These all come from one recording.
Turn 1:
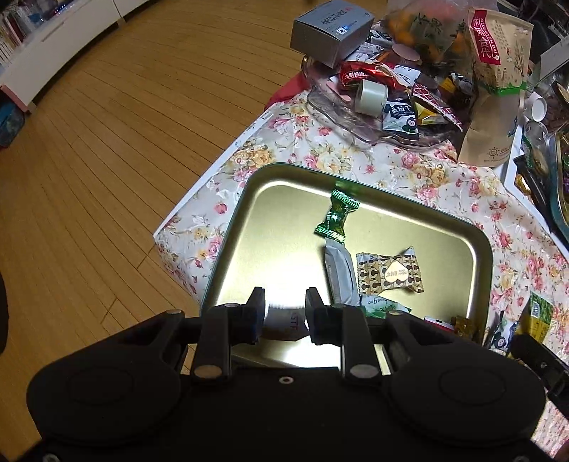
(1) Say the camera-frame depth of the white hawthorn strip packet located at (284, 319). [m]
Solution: 0.261 m from the camera.
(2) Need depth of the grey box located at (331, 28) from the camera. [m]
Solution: 0.281 m or so.
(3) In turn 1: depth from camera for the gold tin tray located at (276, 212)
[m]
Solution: Around 0.298 m.
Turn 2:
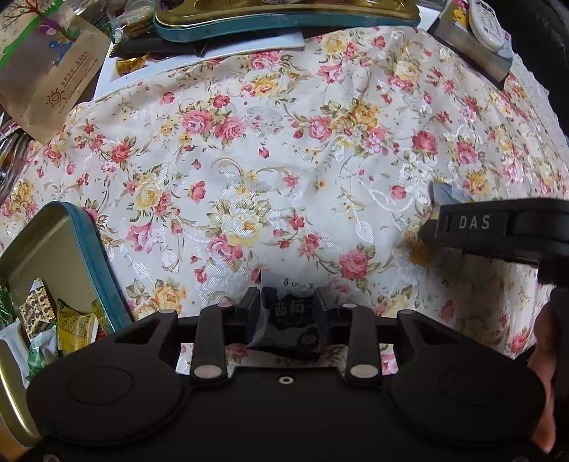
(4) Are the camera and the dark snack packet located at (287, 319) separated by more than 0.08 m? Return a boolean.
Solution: true
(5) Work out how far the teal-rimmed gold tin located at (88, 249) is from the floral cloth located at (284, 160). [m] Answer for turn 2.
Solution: I get 0.178 m.
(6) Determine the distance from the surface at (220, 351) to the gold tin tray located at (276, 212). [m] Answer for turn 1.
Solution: Around 0.236 m.
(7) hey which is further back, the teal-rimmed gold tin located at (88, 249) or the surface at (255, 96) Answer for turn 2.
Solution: The surface at (255, 96), by depth.
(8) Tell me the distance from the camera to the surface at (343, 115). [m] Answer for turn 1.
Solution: 0.309 m.
